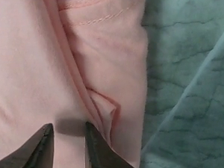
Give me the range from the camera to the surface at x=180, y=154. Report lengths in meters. 0.140 m
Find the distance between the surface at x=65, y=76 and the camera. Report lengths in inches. 5.0 in
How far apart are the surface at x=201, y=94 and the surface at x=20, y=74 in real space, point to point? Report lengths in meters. 0.083 m
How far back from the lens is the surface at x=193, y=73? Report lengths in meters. 0.121 m
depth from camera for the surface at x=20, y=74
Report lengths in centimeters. 13.9 cm
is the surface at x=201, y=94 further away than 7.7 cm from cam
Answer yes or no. Yes
